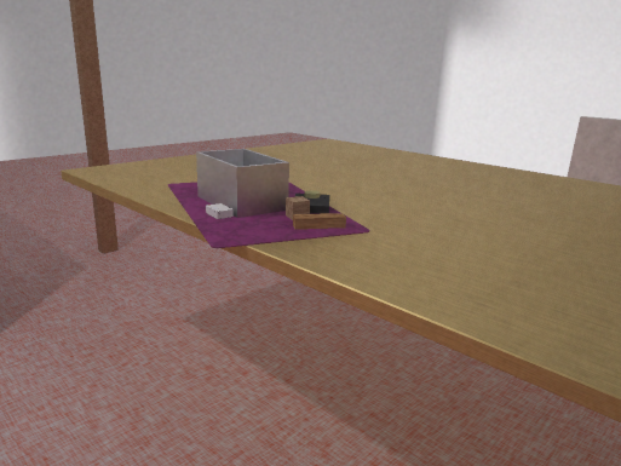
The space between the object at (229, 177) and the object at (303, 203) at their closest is 3.0 cm.
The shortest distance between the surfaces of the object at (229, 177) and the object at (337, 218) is 9.5 cm.
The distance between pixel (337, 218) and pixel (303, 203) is 8.6 cm.
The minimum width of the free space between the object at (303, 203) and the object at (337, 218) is 3.2 cm.
